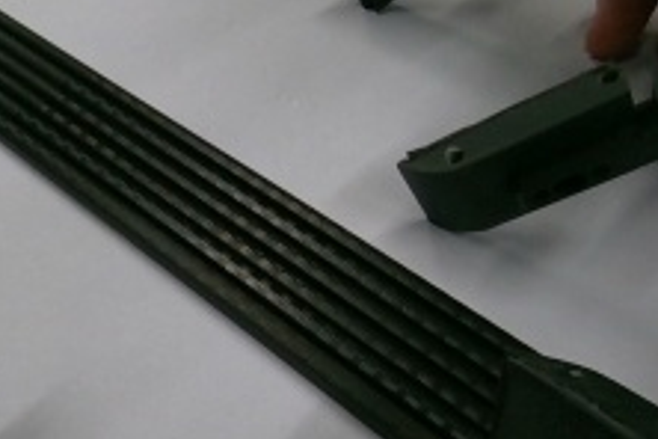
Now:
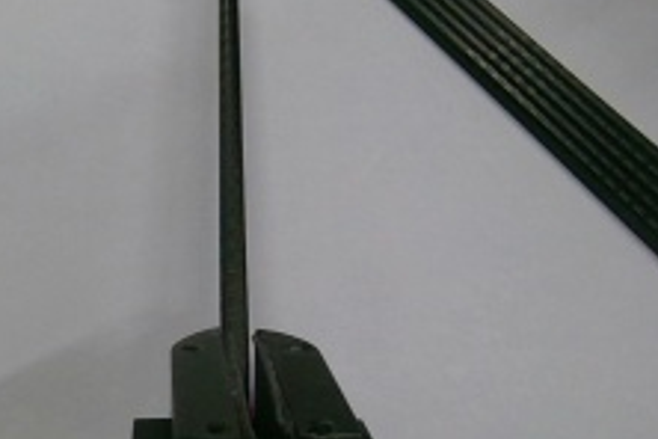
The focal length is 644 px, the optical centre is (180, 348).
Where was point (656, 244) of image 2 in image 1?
[271, 318]
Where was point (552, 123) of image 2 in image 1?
[131, 184]
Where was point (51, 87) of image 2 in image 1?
out of view
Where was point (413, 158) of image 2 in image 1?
out of view
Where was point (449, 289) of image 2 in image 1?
out of view
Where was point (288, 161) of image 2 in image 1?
out of view
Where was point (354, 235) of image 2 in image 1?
out of view
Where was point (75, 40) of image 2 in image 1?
out of view
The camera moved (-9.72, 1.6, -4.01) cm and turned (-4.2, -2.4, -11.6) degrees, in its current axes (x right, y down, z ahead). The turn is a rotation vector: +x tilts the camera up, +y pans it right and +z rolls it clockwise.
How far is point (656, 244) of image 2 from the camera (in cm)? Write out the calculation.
Match in image 1: (271, 318)
Lens distortion: small
Without the rotation = (271, 318) rotated by (4.2, 2.4, 11.6) degrees = (308, 292)
Shift in x = 308 - 656 = -348 px
Pixels from centre = 308 - 180 = 128 px
Depth = (focal length × move right - pixels from centre × move ahead) / shift = (644 × (-9.72) - 128 × (-4.01)) / (-348) = (-6259.68 - (-513.28)) / (-348) = -5746.4 / (-348) = 16.5 cm
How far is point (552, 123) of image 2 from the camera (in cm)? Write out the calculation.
Match in image 1: (131, 184)
Lens distortion: small
Without the rotation = (131, 184) rotated by (4.2, 2.4, 11.6) degrees = (197, 129)
Shift in x = 197 - 552 = -355 px
Pixels from centre = 197 - 180 = 17 px
Depth = (focal length × move right - pixels from centre × move ahead) / shift = (644 × (-9.72) - 17 × (-4.01)) / (-355) = (-6259.68 - (-68.17)) / (-355) = -6191.51 / (-355) = 17.4 cm
